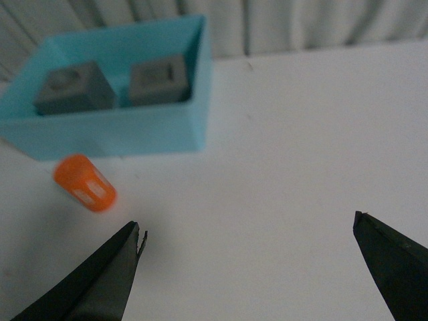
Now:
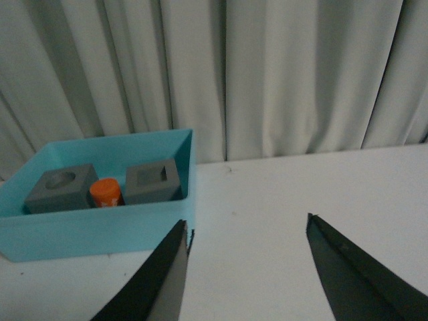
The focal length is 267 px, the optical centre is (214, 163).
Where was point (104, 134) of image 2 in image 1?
[105, 23]
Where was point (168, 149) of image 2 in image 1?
[179, 41]
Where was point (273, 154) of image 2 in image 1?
[304, 46]
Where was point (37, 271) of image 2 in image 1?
hidden
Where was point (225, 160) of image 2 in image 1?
[245, 53]
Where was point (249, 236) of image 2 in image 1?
[263, 142]
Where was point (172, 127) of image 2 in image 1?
[181, 12]
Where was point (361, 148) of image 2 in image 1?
[418, 37]
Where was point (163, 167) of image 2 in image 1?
[170, 64]
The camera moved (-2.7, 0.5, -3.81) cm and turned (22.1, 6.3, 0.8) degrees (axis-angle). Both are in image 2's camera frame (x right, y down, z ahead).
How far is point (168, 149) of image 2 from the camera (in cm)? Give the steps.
Match in image 1: (179, 41)
Lens distortion: small
Without the rotation = (179, 41) rotated by (-22.1, -6.3, -0.8) degrees = (152, 151)
Shift in x = 152 - 168 = -16 px
Pixels from centre = 152 - 214 = -62 px
Depth = (focal length * move right - pixels from centre * move ahead) / shift = (267 * (-2.7) - (-62) * (-3.81)) / (-16) = (-720.9 - 236.22) / (-16) = -957.12 / (-16) = 59.8 cm
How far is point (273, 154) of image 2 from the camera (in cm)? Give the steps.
Match in image 1: (304, 46)
Lens distortion: small
Without the rotation = (304, 46) rotated by (-22.1, -6.3, -0.8) degrees = (265, 156)
Shift in x = 265 - 273 = -8 px, too small to triangulate
Depth ~ 64.1 cm
